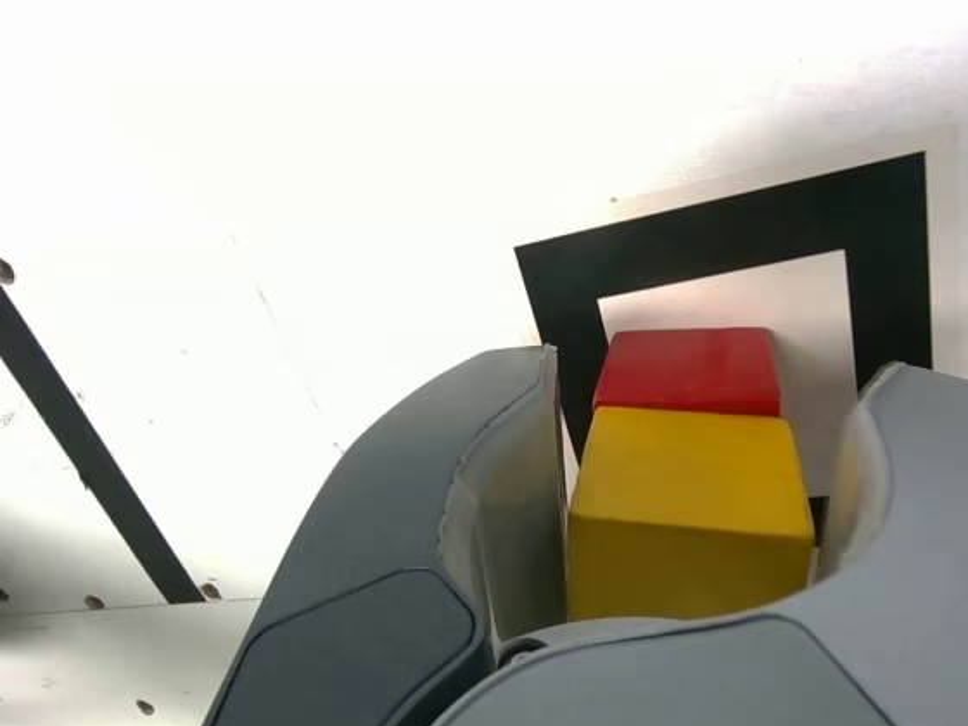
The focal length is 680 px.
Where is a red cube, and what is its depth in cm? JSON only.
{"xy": [694, 370], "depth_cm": 15.4}
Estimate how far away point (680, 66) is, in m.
0.150
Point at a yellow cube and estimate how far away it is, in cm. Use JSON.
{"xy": [688, 514], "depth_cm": 11.7}
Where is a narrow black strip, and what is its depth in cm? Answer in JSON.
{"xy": [25, 358], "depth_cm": 23.1}
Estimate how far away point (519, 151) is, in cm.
16.5
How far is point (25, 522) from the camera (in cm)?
27.3
